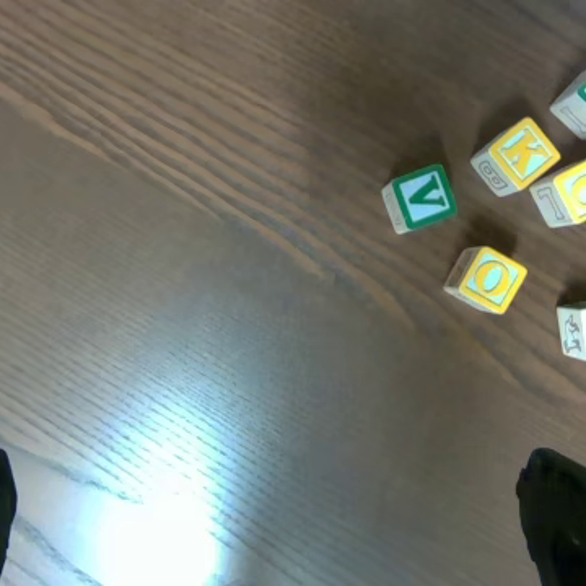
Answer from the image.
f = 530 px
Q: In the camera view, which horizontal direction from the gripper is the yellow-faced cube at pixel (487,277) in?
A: Right
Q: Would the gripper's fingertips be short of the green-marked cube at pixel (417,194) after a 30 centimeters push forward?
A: Nope
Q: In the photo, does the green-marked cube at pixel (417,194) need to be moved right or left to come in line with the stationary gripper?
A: Left
